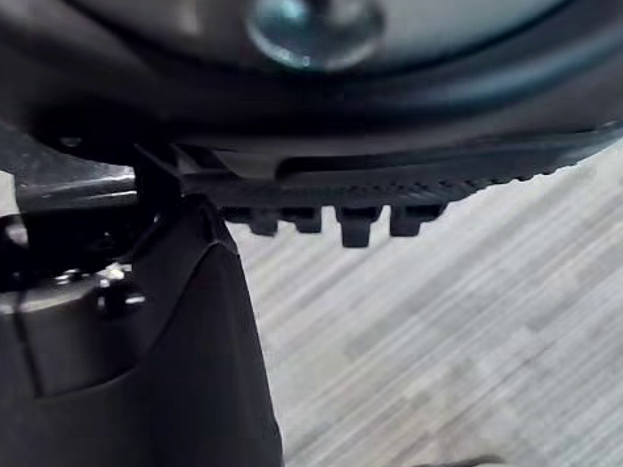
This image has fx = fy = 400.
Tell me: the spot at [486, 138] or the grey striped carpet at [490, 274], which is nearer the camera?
the spot at [486, 138]
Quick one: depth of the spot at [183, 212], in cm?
6.5 centimeters
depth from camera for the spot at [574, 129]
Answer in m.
0.067 meters
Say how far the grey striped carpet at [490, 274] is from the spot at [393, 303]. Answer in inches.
6.0 inches
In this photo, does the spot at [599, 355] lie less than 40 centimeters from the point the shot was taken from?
no
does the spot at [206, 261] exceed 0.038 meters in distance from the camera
yes
